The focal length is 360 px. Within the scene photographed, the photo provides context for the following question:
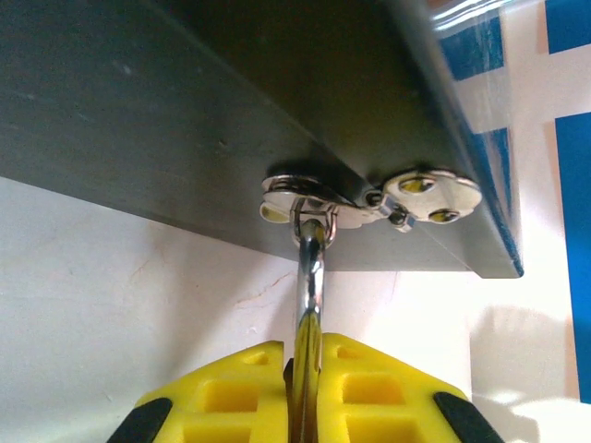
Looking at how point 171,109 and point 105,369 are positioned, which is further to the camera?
point 105,369

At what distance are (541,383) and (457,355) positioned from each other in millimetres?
197

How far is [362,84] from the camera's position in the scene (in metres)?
0.044

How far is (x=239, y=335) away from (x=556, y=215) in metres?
0.589

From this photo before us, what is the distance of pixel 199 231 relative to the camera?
4.44 inches

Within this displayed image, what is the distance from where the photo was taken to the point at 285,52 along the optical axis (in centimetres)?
4.0

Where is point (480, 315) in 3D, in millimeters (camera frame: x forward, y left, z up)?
(577, -295, -151)

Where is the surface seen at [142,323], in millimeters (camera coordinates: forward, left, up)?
(98, 42, -28)

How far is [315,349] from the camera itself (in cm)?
6.8

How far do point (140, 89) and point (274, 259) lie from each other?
10.6 centimetres

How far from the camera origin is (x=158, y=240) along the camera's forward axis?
0.104 m

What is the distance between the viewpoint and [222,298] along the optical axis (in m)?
0.123

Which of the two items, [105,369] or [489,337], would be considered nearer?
[105,369]

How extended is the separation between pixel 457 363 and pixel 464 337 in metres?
0.062

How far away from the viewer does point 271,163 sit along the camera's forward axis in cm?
6.6

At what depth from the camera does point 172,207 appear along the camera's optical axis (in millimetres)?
93

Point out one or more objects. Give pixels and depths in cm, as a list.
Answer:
- hasp (319,197): 7.0 cm
